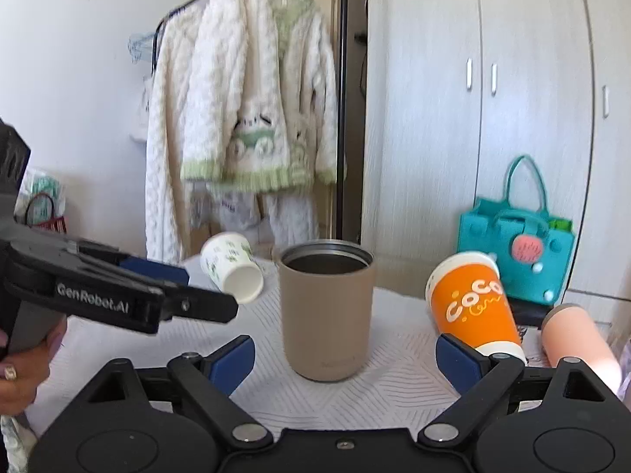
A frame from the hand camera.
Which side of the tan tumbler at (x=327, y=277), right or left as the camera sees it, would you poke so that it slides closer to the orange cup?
left
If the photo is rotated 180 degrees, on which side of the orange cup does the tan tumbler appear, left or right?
right
